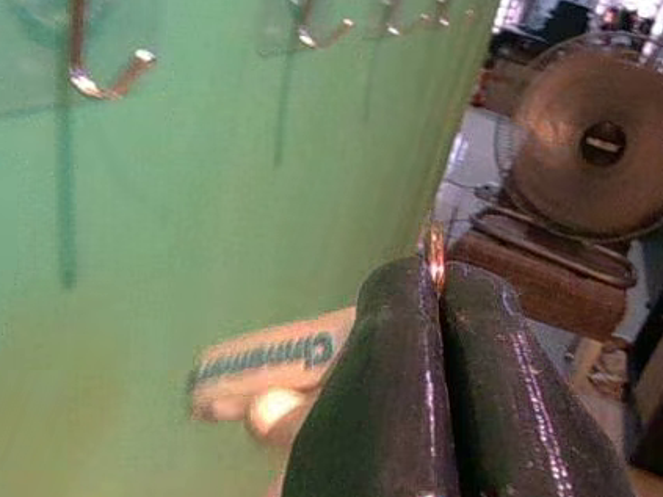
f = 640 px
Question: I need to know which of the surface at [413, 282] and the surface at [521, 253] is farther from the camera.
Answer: the surface at [521, 253]

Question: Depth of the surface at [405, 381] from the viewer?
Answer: 64 mm

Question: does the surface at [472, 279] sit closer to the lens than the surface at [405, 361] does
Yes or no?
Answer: no

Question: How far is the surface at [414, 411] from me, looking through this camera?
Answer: 61 mm

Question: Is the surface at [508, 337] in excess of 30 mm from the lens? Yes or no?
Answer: yes

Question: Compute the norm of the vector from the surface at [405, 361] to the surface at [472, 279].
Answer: 29 mm

